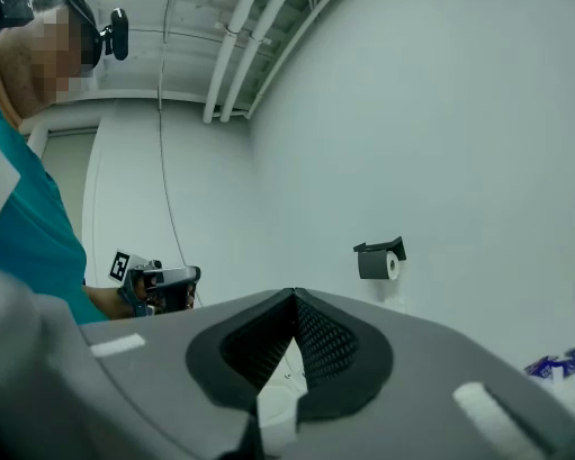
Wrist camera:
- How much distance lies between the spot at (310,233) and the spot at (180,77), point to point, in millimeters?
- 1879 millimetres
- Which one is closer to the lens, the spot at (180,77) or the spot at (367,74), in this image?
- the spot at (367,74)
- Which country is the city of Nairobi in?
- Kenya
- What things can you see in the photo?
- A person, a handheld device, a paper roll on a wall holder, pipes, a hanging cable, a purple item
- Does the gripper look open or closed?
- I can't tell for sure, because its fingers aren't clearly shown in this view.
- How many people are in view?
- One person
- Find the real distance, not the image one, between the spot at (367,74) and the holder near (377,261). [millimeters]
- 830 millimetres
